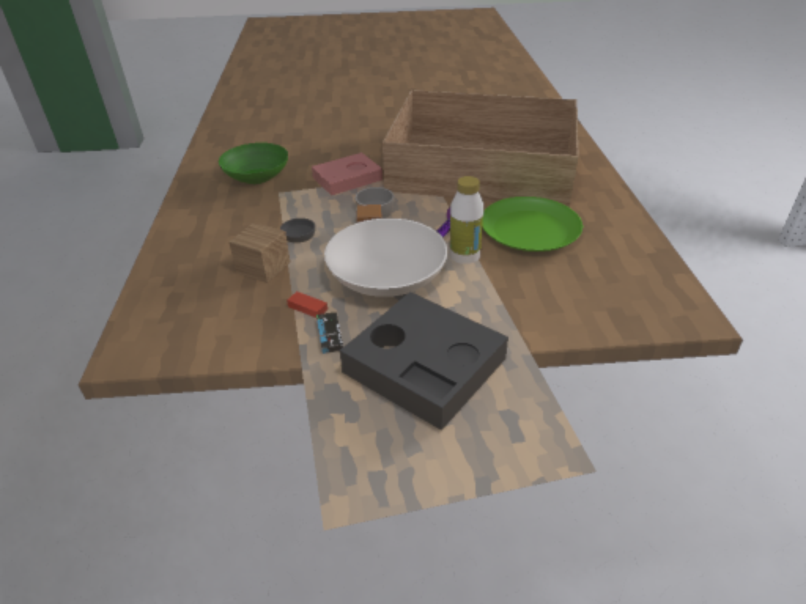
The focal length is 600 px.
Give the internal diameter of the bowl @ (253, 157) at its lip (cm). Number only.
12.2

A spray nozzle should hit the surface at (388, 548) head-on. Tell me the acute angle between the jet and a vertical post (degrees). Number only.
0

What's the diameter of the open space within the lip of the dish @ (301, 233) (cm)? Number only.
5.3

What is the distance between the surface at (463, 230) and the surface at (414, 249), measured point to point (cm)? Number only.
8.5

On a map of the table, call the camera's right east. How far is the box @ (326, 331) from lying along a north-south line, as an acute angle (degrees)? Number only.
11

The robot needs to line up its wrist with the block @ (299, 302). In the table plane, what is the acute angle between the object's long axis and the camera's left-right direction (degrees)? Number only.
30

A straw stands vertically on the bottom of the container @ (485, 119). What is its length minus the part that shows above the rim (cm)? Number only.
9.0

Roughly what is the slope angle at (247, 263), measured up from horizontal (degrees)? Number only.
90

